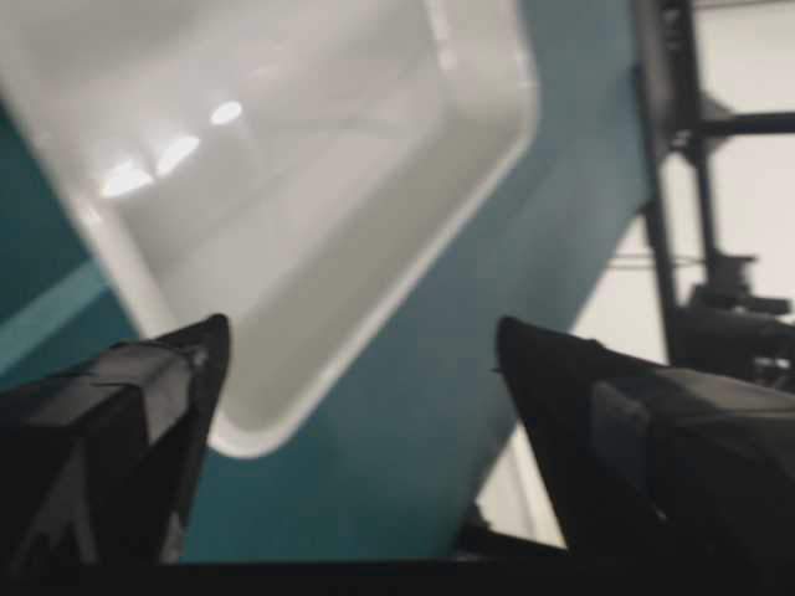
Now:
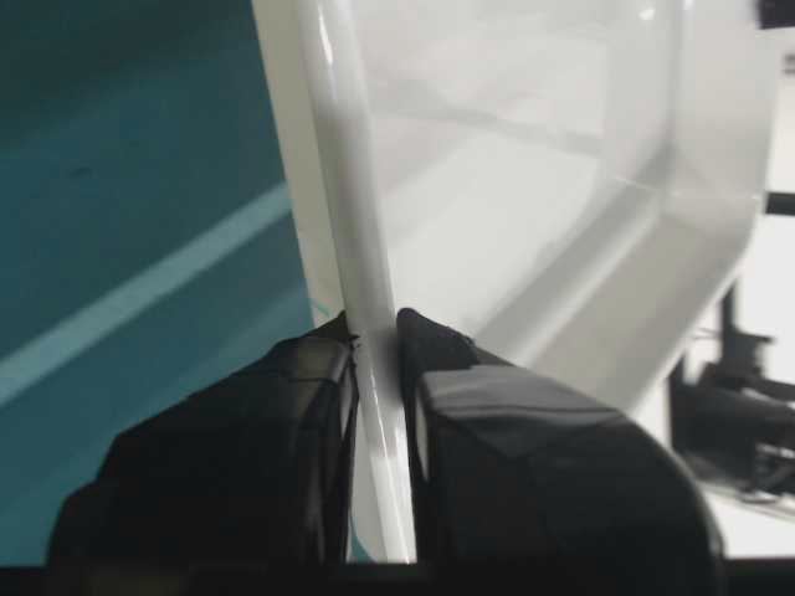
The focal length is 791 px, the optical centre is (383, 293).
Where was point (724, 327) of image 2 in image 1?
[707, 251]
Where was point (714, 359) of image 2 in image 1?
[702, 282]
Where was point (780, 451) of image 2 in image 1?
[776, 362]
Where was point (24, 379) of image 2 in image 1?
[85, 293]
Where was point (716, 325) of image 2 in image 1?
[699, 251]
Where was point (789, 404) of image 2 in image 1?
[780, 317]
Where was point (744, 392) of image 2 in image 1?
[735, 310]
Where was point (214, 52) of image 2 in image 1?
out of view
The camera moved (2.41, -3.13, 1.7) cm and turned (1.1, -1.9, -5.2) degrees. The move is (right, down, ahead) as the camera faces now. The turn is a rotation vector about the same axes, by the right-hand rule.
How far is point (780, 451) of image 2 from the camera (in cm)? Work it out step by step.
In image 1: (776, 362)
Lens distortion: small
Corrected for the turn = (776, 362) rotated by (-1.1, 1.9, 5.2) degrees = (801, 416)
Parallax in y = 416 - 451 = -35 px
Pixels from centre = 416 - 293 = 123 px
Depth = (focal length · move down - pixels from centre · move ahead) / parallax = (791 · (-3.13) - 123 · 1.7) / (-35) = (-2475.83 - 209.1) / (-35) = -2684.93 / (-35) = 76.7 cm
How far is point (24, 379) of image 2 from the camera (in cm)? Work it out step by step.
In image 1: (85, 293)
Lens distortion: small
Corrected for the turn = (85, 293) rotated by (-1.1, 1.9, 5.2) degrees = (115, 283)
Parallax in y = 283 - 379 = -96 px
Pixels from centre = 283 - 293 = -10 px
Depth = (focal length · move down - pixels from centre · move ahead) / parallax = (791 · (-3.13) - (-10) · 1.7) / (-96) = (-2475.83 - (-17)) / (-96) = -2458.83 / (-96) = 25.6 cm
